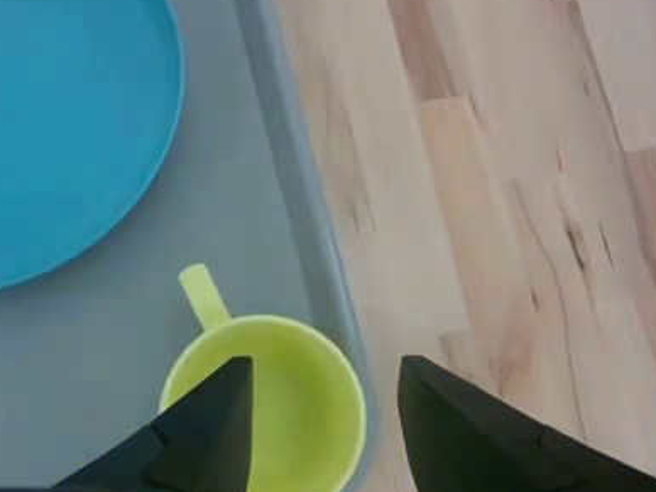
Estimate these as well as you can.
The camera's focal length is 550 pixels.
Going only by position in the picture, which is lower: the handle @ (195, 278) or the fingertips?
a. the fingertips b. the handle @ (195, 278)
a
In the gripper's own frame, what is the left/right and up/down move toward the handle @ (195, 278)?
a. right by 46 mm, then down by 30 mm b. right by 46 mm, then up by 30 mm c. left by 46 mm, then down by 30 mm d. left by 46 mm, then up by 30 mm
c
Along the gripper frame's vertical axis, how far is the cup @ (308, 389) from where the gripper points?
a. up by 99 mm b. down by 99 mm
b
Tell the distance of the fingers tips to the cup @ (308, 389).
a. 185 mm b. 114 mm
a
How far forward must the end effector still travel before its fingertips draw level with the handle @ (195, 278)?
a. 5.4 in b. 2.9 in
a
